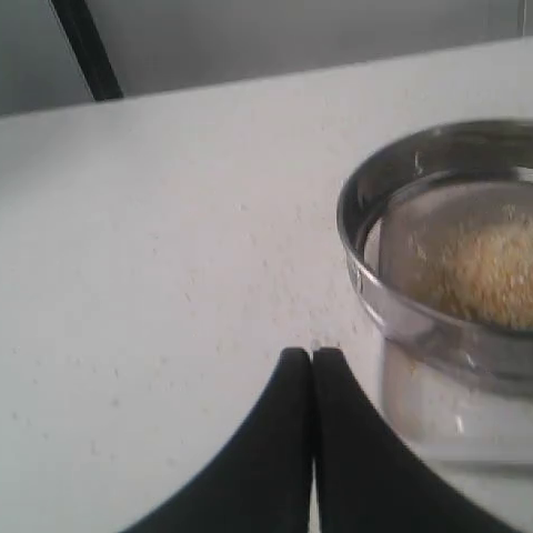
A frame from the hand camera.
I need to know whether the sieve at (510,250) is less than 400 mm from the hand's fingertips. (yes/no)
yes
is the gripper right of the white tray at (504,426)
(yes/no)
no
Please tell me if, in the camera image, the end effector must shift up or down to be aimed at the white tray at (504,426).
down
Approach-axis distance from fingertips to the white tray at (504,426), please.
124 mm
